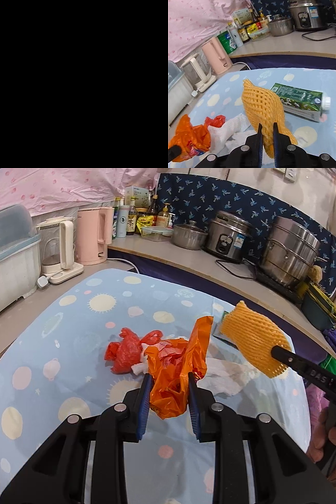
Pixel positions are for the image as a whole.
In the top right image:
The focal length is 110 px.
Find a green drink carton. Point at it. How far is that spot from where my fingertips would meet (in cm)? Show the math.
Where the fingertips would meet: at (269, 130), depth ≈ 12.9 cm
Green drink carton: at (301, 101), depth ≈ 20.0 cm
Ahead = object depth − fingertip depth = 20.0 − 12.9 = 7.1 cm
Right of the fingertips ≈ 6.1 cm
Down from the fingertips ≈ -3.3 cm
Total distance = √(ahead² + right² + down²) = √(7.1² + 6.1² + (-3.3)²) = 9.9 cm
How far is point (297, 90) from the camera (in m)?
0.218
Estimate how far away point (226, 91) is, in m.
0.414
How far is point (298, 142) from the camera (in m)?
0.194
